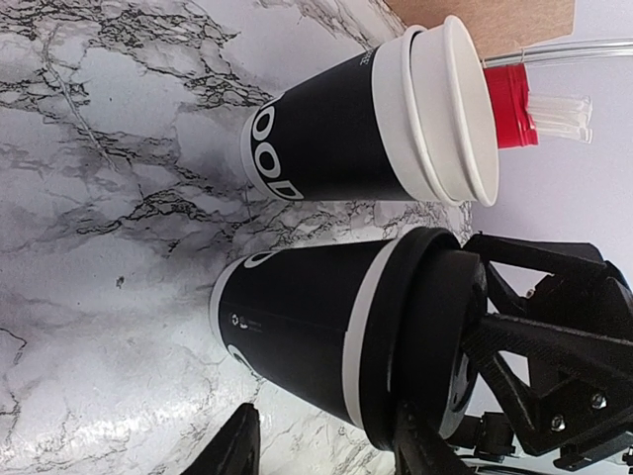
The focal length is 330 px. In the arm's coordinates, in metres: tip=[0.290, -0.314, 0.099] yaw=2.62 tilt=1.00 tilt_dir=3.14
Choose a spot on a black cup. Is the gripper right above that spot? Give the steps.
Black cup: at (297, 337)
Going straight down, the gripper lands at: (176, 354)
Offset right in the picture ≈ 0.009 m
Offset up in the picture ≈ 0.022 m
Picture right, in the arm's axes = (cos(yaw), sin(yaw)) = (cos(2.62), sin(2.62)) = (-0.867, 0.498)
Picture up, in the arm's axes = (-sin(yaw), cos(yaw)) = (-0.498, -0.867)
Move = offset right * picture right + offset up * picture up = 0.009 * (-0.867, 0.498) + 0.022 * (-0.498, -0.867) = (-0.019, -0.015) m
Goal = tip + move = (0.290, -0.314) + (-0.019, -0.015) = (0.271, -0.329) m
Distance to move = sqrt((-0.019)^2 + (-0.015)^2) = 0.024 m
Lined up (within 0.02 m)? 0.024 >= 0.02, so no
